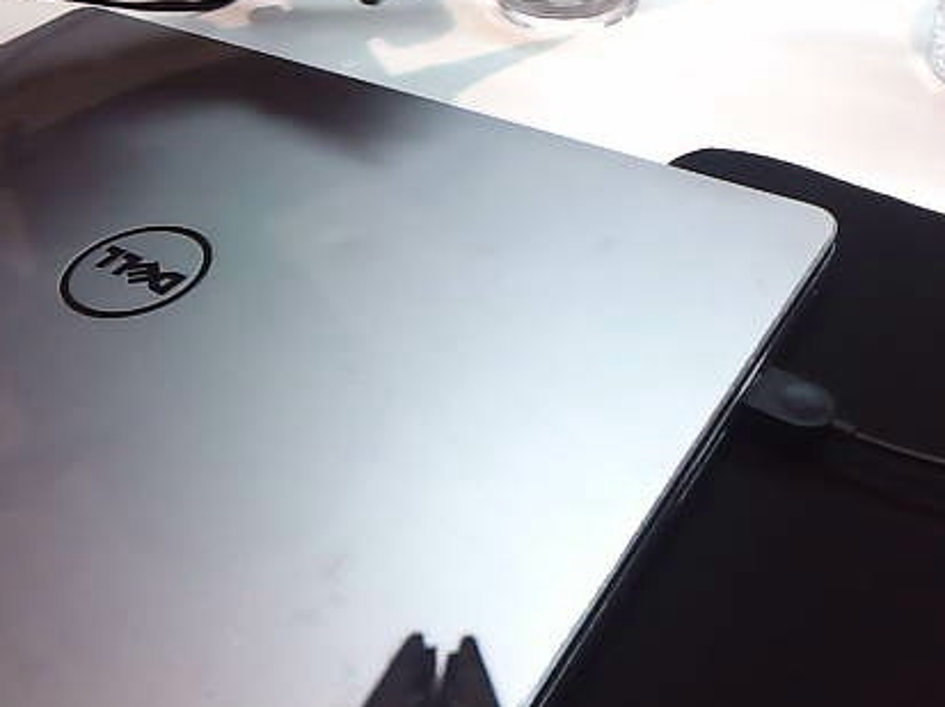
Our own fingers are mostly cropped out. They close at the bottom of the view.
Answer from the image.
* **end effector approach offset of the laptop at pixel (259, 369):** 14 cm
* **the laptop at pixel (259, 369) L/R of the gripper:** left
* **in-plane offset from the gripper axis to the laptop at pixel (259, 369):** left: 6 cm and down: 7 cm
